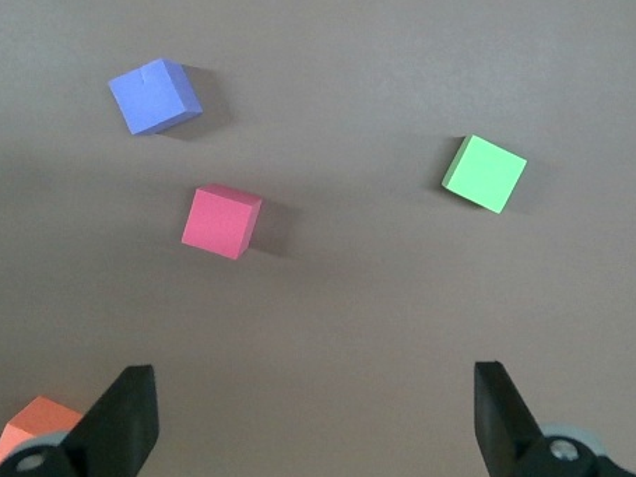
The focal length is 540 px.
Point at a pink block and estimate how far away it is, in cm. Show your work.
Pixel: (224, 216)
Edge pixels: (190, 210), (251, 229)
Size in pixels = sqrt((251 - 190)**2 + (229 - 210)**2) = 64 px
Real size ~ 6.6 cm
Distance = focal length * real size / size in pixels = 540 * 6.6 / 64 = 55.7 cm
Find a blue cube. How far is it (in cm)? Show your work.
Pixel: (155, 94)
Edge pixels: (122, 112), (188, 82)
Size in pixels = sqrt((188 - 122)**2 + (112 - 82)**2) = 72 px
Real size ~ 7.3 cm
Distance = focal length * real size / size in pixels = 540 * 7.3 / 72 = 54.8 cm
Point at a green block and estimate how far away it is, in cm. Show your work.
Pixel: (484, 171)
Edge pixels: (454, 159), (513, 188)
Size in pixels = sqrt((513 - 454)**2 + (188 - 159)**2) = 66 px
Real size ~ 6.6 cm
Distance = focal length * real size / size in pixels = 540 * 6.6 / 66 = 54.0 cm
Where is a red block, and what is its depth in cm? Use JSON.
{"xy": [44, 416], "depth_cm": 61.6}
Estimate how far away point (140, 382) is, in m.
0.139
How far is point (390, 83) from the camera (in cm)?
59.6
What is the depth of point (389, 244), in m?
0.613
